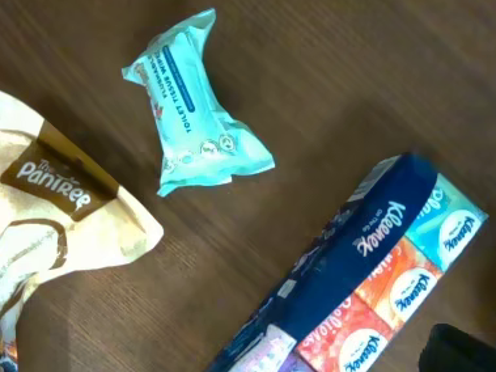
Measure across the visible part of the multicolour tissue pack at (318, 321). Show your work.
True size ~ 7.8 cm
Edge pixels: (278, 287), (371, 365)
Apparent size = sqrt((371 - 278)**2 + (365 - 287)**2) = 121 px
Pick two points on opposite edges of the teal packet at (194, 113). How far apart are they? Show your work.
True size ~ 10.9 cm
Edge pixels: (167, 31), (217, 183)
Apparent size = sqrt((217 - 167)**2 + (183 - 31)**2) = 160 px
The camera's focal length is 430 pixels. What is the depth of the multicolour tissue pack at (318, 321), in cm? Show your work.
Depth = focal length * true size / apparent size = 430 * 7.8 / 121 = 27.7 cm
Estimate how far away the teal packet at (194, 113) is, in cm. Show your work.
Depth = focal length * true size / apparent size = 430 * 10.9 / 160 = 29.3 cm
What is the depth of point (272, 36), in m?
0.349
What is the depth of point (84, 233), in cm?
27.7
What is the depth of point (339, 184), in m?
0.344
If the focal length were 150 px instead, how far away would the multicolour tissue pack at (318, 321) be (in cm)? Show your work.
Depth = focal length * true size / apparent size = 150 * 7.8 / 121 = 9.7 cm
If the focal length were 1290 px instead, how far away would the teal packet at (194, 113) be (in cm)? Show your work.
Depth = focal length * true size / apparent size = 1290 * 10.9 / 160 = 87.9 cm
